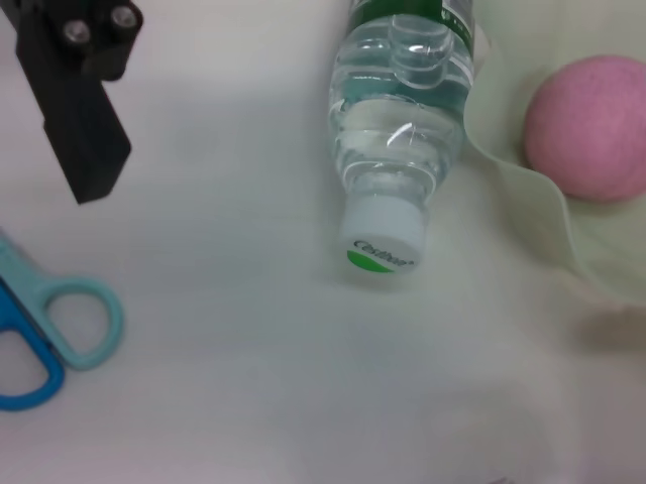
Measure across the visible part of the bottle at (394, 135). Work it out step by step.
Real size ~ 5.3 cm
Endpoints: (330, 134), (463, 137)
Size in the image = sqrt((463 - 330)**2 + (137 - 134)**2) = 133 px
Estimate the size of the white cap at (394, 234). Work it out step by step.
Real size ~ 3.0 cm
Endpoints: (340, 234), (425, 234)
Size in the image = 425 - 340 = 85 px
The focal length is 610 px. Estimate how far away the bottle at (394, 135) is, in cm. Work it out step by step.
Distance = focal length * real size / size in the image = 610 * 5.3 / 133 = 24.3 cm
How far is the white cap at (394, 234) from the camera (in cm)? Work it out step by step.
Distance = focal length * real size / size in the image = 610 * 3.0 / 85 = 21.5 cm
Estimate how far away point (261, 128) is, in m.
0.277
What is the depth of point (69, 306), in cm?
22.1
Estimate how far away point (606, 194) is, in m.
0.263
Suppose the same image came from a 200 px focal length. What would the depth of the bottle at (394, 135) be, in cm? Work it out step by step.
Distance = focal length * real size / size in the image = 200 * 5.3 / 133 = 8.0 cm
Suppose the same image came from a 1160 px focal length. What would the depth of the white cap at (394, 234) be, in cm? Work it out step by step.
Distance = focal length * real size / size in the image = 1160 * 3.0 / 85 = 40.9 cm
